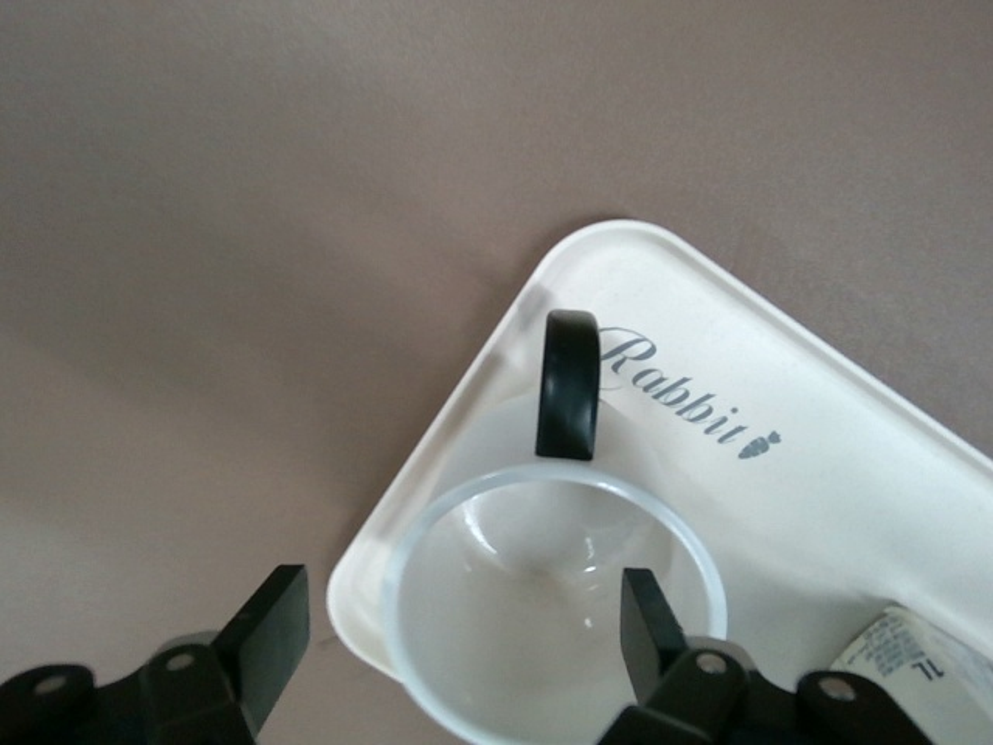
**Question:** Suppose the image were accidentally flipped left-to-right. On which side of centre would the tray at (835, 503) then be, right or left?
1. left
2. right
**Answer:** 1

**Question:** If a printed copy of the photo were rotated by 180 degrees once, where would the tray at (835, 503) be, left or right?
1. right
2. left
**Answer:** 2

